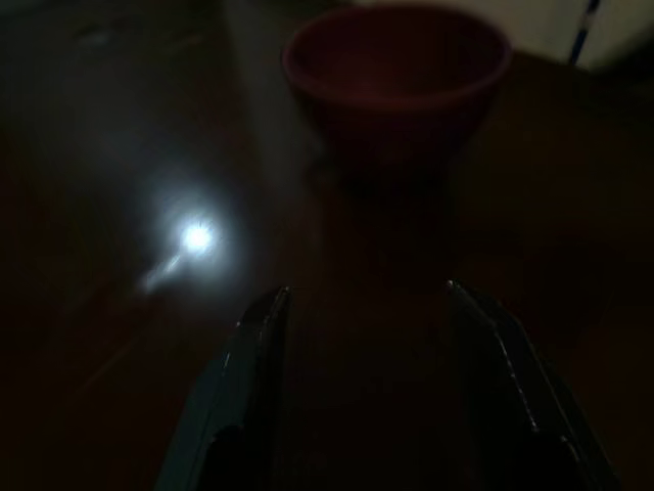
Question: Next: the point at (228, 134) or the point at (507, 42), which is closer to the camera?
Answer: the point at (507, 42)

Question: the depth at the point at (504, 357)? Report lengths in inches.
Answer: 3.0 in

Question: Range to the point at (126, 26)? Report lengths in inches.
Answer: 15.0 in

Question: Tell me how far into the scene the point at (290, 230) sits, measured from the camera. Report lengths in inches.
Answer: 7.4 in

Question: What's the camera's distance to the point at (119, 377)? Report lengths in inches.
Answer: 5.6 in

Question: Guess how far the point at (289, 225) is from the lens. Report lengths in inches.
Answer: 7.5 in

